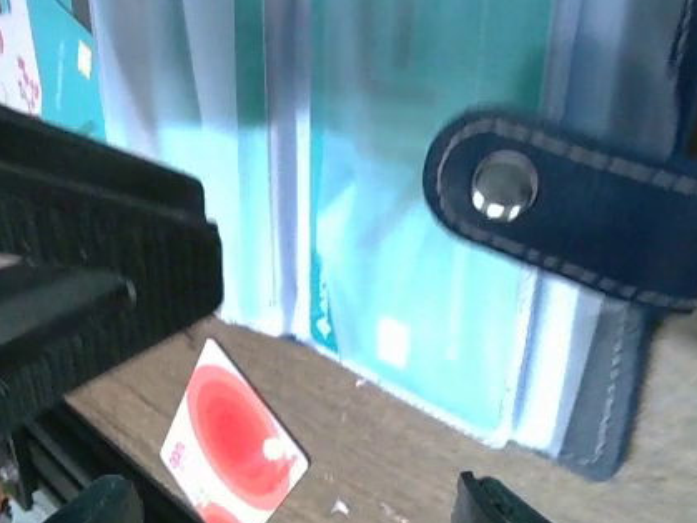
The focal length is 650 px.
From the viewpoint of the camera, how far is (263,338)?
0.642 ft

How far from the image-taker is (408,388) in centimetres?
14.5

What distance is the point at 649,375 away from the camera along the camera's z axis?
12.1cm

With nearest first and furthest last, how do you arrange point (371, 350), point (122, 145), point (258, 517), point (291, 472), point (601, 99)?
point (601, 99)
point (371, 350)
point (122, 145)
point (291, 472)
point (258, 517)

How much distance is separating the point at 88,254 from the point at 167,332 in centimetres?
1.9

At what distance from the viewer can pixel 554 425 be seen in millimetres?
127

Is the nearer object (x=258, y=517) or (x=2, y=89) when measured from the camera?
(x=258, y=517)

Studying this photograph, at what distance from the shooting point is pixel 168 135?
0.165 m

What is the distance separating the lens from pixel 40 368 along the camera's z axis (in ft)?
0.303

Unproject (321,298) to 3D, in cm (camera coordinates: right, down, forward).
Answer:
(-0.7, 0.9, 15.6)

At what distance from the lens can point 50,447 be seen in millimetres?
364

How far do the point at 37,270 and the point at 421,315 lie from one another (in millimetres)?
78

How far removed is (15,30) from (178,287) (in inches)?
7.94

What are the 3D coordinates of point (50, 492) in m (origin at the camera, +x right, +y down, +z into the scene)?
(-0.190, 0.147, 0.393)

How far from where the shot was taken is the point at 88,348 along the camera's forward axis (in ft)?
0.312

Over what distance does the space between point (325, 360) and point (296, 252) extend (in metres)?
0.038

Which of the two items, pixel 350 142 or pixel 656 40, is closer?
pixel 656 40

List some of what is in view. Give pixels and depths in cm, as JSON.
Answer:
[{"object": "clasp", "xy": [503, 185], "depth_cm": 9.9}]
